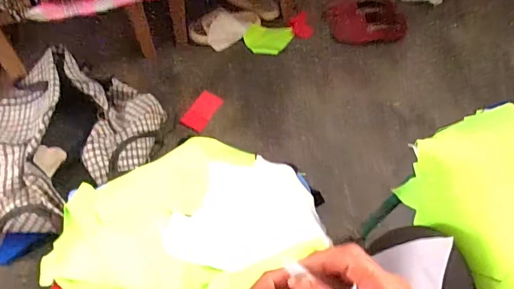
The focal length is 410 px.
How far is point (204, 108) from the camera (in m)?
1.15
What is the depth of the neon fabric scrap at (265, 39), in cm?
131.5
